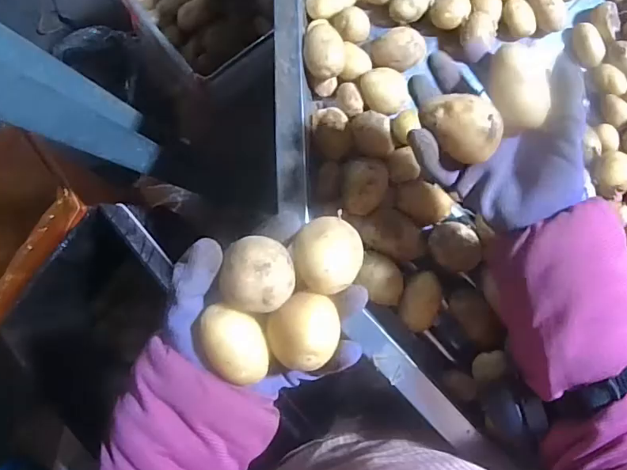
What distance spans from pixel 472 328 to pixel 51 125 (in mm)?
425

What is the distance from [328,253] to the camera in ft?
0.91

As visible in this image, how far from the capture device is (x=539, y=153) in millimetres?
297

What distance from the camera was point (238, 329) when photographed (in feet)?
0.91

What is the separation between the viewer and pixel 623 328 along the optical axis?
10.47 inches

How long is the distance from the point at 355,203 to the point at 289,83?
12.0cm

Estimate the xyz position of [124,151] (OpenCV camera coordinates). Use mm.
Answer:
(-233, -104, 565)

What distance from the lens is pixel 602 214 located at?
0.28 meters

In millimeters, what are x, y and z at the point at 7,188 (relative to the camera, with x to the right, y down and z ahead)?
(-545, -88, 741)

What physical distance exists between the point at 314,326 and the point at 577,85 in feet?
0.76

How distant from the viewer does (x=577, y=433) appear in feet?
0.93

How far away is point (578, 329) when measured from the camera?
27.3 centimetres

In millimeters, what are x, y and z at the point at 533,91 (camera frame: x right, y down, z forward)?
(140, -93, 279)

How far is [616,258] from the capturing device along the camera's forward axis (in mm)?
275

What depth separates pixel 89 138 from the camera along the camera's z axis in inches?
18.62
